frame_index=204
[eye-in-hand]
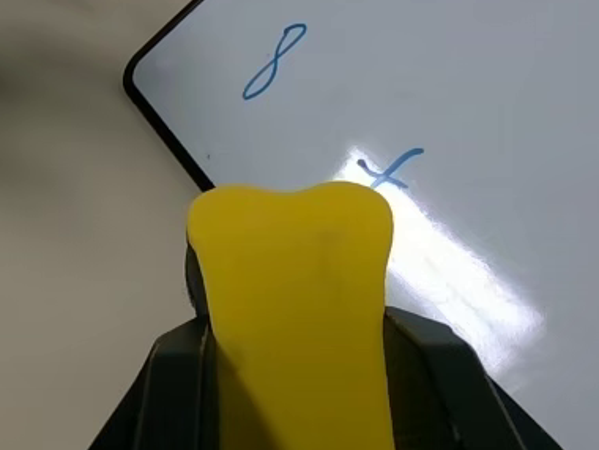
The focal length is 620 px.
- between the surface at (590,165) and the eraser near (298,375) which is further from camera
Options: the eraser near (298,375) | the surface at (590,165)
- the surface at (590,165)
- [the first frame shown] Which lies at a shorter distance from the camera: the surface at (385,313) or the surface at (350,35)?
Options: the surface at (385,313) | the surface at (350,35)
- the surface at (385,313)
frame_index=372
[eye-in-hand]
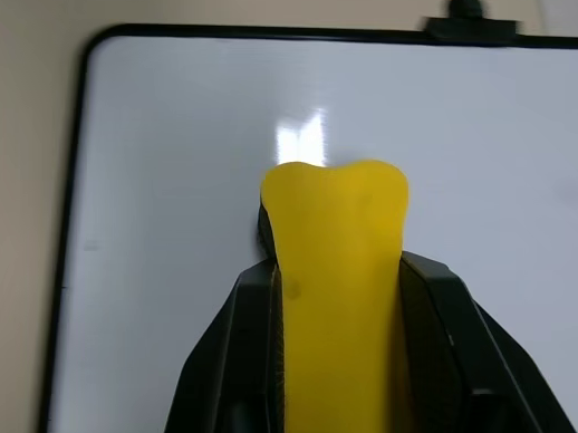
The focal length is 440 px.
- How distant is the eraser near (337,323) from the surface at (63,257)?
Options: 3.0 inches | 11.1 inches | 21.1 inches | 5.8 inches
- 3.0 inches
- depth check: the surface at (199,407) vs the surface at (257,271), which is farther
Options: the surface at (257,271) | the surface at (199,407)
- the surface at (257,271)
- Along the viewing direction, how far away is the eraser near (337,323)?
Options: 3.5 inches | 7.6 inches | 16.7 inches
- 3.5 inches
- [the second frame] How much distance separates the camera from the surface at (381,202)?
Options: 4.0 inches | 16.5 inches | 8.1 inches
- 4.0 inches
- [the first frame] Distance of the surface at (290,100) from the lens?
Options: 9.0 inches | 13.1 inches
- 9.0 inches
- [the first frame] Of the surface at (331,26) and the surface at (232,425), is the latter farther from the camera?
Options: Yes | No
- No
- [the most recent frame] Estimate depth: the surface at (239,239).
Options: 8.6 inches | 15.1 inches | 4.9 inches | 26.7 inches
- 4.9 inches
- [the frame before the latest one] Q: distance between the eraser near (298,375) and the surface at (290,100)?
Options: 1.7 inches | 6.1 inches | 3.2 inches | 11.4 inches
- 6.1 inches
